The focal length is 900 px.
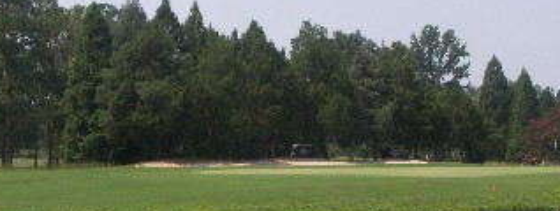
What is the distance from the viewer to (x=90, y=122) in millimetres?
78029

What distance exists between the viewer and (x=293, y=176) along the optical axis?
167 feet

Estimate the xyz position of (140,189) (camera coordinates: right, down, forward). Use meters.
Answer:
(-6.79, 4.06, 43.49)

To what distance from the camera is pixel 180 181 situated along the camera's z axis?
4742cm

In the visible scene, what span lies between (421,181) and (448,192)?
3.48m

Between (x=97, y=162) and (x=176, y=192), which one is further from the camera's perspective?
(x=97, y=162)

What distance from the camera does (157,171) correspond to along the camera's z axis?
59.3 m

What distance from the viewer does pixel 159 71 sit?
79147 millimetres

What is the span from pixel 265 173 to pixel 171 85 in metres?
23.9

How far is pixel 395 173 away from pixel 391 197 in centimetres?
1422

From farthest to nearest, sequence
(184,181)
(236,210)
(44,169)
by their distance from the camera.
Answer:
1. (44,169)
2. (184,181)
3. (236,210)

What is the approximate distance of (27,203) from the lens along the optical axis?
37.9m

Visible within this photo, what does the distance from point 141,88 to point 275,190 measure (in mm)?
35638

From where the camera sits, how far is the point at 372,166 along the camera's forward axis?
70249 mm

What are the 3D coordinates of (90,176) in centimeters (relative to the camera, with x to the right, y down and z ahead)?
(-1116, 420, 5277)

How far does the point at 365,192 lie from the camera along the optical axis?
4276 centimetres

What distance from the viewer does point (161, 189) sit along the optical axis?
43430 millimetres

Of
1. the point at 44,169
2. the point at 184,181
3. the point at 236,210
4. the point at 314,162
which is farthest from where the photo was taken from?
the point at 314,162

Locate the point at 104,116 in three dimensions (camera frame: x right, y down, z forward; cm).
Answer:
(-1476, 97, 7566)

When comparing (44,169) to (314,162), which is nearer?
(44,169)

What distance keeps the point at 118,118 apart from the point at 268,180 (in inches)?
1229

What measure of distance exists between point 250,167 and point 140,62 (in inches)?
705
